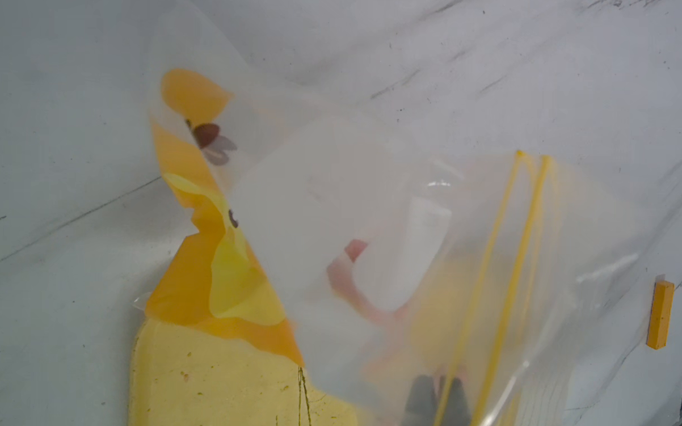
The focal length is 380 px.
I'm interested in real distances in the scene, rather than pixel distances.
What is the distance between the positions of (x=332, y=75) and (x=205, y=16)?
76 millimetres

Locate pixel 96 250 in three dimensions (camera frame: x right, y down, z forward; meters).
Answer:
(-0.120, 0.016, 0.232)

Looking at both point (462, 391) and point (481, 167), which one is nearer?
point (462, 391)

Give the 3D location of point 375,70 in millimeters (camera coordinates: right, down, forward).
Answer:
(26, -94, 265)

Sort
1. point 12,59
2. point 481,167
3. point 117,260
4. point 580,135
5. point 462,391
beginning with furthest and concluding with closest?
point 580,135
point 481,167
point 117,260
point 12,59
point 462,391

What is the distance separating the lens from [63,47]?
0.687 feet

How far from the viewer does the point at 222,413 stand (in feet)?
0.89

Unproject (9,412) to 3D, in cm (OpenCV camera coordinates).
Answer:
(-15.3, 8.7, 23.5)

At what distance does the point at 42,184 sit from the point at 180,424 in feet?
0.47

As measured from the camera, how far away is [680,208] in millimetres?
476

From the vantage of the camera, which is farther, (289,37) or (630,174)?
(630,174)

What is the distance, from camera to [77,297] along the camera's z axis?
234mm

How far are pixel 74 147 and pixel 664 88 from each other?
0.59 m

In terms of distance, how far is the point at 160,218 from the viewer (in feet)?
0.78

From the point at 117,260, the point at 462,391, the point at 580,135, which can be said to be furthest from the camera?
the point at 580,135

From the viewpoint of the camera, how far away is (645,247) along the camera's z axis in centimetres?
45.3

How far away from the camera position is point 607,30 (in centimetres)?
34.7

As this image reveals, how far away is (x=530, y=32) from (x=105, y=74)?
312mm

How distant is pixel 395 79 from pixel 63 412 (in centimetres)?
25.8

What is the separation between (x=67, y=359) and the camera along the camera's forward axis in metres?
0.24

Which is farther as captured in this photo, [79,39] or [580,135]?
[580,135]

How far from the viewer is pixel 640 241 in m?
0.44

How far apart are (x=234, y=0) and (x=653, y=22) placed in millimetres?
469
